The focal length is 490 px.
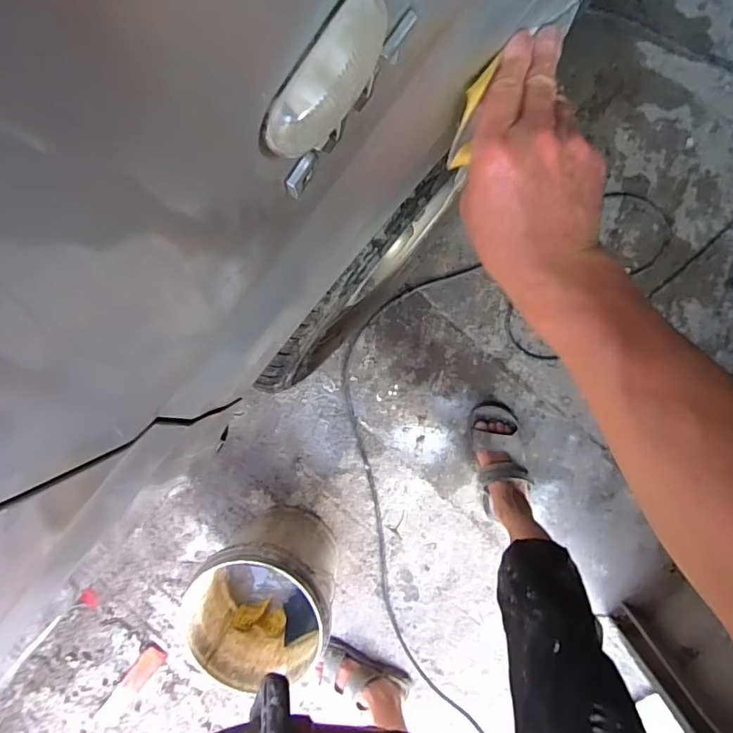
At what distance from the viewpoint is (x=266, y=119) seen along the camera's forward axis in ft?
0.544

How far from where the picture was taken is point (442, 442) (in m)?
1.025

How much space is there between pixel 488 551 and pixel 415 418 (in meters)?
0.326

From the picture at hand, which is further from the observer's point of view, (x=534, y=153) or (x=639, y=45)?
(x=639, y=45)

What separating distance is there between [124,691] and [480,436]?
106.4cm

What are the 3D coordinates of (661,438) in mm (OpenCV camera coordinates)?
(153, 37, 256)

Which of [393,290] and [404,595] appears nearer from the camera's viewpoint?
[393,290]

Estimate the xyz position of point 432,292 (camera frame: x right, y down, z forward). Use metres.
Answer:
(0.134, -0.149, 1.001)

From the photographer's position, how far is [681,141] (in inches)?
36.96

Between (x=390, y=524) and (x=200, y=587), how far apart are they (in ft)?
1.299

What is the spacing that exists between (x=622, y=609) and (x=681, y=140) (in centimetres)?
93.4

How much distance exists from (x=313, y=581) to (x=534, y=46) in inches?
32.38

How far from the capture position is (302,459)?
1.067 metres

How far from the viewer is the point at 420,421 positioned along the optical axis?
1027 mm

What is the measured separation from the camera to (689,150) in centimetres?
93.9

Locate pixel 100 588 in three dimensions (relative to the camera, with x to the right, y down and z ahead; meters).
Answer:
(-0.627, 0.522, 1.165)

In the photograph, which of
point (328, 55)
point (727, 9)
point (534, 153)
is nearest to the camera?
point (328, 55)

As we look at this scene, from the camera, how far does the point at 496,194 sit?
28.0 centimetres

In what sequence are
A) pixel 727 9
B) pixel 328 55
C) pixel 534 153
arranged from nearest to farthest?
pixel 328 55 < pixel 534 153 < pixel 727 9

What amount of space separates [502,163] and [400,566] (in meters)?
0.972

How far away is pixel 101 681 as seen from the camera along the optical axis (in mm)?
1203

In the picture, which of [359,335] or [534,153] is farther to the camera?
[359,335]

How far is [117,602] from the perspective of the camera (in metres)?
1.167
